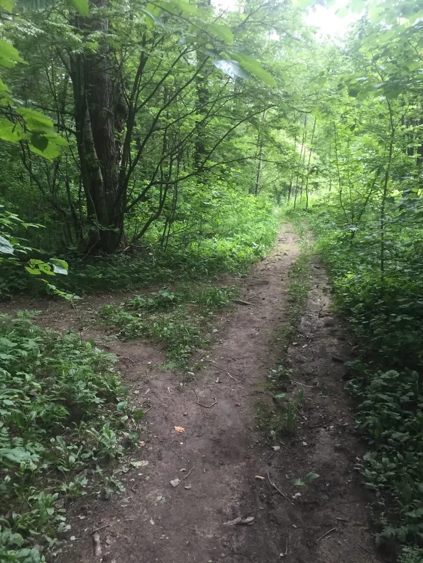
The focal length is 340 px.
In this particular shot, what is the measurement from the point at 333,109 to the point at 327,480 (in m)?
7.12

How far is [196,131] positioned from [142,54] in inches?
81.5

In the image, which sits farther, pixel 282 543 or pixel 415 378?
pixel 415 378

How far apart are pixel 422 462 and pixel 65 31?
22.6ft

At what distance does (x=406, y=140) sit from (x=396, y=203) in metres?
2.59

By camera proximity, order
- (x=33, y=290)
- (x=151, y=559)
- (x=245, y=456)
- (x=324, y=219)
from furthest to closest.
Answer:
(x=324, y=219) → (x=33, y=290) → (x=245, y=456) → (x=151, y=559)

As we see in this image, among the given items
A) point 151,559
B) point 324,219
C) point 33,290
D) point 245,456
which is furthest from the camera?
point 324,219

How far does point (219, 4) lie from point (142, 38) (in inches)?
67.6

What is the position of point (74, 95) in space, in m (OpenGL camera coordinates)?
(-2.94, 3.98, -7.18)

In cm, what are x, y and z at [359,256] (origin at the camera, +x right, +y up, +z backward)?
(317, 55, -721)

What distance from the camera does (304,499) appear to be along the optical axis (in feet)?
9.35

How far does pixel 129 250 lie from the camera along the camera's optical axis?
869cm

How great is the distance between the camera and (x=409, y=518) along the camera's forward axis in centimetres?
246

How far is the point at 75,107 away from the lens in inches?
280

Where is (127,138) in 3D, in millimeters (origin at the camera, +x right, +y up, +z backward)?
(-1926, 3296, -7723)

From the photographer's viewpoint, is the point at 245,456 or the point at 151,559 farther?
the point at 245,456

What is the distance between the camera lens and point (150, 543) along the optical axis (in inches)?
98.9

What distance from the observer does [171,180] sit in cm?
973

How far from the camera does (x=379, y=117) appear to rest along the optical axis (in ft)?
21.2

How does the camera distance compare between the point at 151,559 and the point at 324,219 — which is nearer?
the point at 151,559

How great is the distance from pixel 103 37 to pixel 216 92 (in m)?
2.65

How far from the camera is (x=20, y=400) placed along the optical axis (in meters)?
3.29

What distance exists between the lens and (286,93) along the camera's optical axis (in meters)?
6.35
